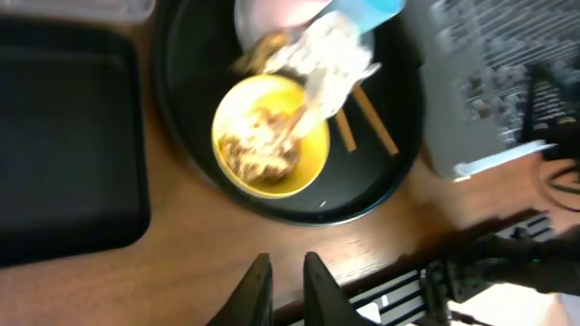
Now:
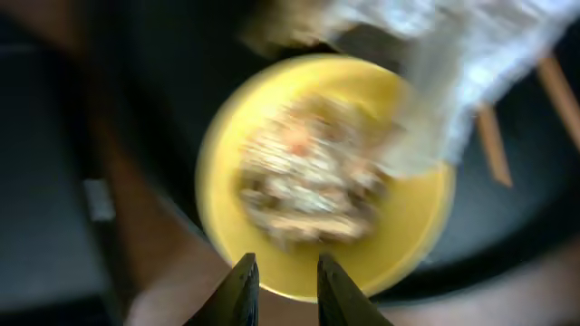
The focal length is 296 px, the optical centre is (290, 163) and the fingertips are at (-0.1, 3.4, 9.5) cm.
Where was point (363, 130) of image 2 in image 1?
[286, 121]
